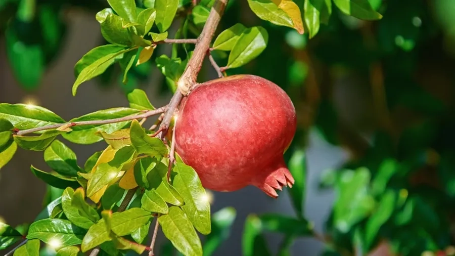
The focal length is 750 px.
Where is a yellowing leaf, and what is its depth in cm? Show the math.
Location: (100, 161)
Edge pixels: (94, 202), (109, 145)
Apparent span = √((109 − 94)² + (202 − 145)²) = 59 px
True span ≈ 4.2 cm
Depth = focal length × true span / apparent span = 750 × 4.2 / 59 = 53.4 cm
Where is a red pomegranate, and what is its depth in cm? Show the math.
Location: (237, 133)
Edge pixels: (189, 95), (293, 180)
Apparent span = √((293 − 189)² + (180 − 95)²) = 134 px
True span ≈ 9.2 cm
Depth = focal length × true span / apparent span = 750 × 9.2 / 134 = 51.5 cm
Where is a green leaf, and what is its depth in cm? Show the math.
Location: (92, 129)
Edge pixels: (65, 138), (137, 110)
Apparent span = √((137 − 65)² + (138 − 110)²) = 77 px
True span ≈ 5.8 cm
Depth = focal length × true span / apparent span = 750 × 5.8 / 77 = 56.5 cm
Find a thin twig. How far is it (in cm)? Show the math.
Location: (95, 122)
Edge pixels: (16, 133), (167, 107)
Apparent span = √((167 − 16)² + (133 − 107)²) = 153 px
True span ≈ 10.8 cm
Depth = focal length × true span / apparent span = 750 × 10.8 / 153 = 52.9 cm
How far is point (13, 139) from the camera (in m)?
0.526
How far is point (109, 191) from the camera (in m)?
0.532
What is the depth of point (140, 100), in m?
0.572
